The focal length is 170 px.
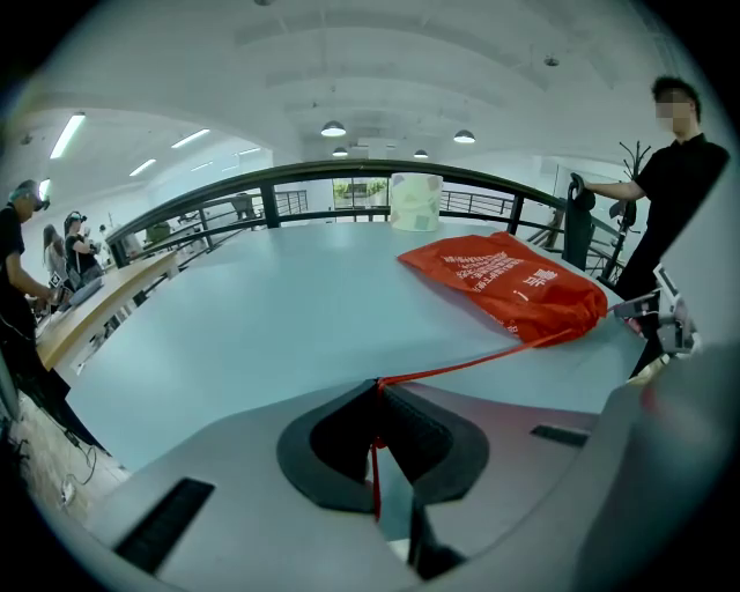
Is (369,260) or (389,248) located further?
(389,248)

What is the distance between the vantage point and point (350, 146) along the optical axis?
15.460 feet

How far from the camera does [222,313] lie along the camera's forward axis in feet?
0.640

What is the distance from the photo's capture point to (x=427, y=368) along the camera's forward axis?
5.39 inches

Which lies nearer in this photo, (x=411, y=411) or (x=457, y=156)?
(x=411, y=411)

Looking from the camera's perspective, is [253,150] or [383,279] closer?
[383,279]

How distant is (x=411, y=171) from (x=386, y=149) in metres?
5.876

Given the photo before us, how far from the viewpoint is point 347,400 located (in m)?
0.078

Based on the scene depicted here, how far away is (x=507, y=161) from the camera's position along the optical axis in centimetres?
315.4

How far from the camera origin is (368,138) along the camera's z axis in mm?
4527

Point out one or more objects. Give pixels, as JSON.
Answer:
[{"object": "orange-red bag", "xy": [508, 282]}]

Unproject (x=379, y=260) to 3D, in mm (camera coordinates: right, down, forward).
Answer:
(18, -61, 334)

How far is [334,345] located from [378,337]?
0.044 m

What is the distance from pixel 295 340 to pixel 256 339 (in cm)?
4.6

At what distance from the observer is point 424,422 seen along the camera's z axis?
6.2 cm

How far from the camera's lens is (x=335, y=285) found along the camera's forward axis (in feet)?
0.844

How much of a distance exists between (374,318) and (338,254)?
0.218 metres

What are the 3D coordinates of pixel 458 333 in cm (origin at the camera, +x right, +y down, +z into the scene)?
(9.3, 4.4, 17.0)
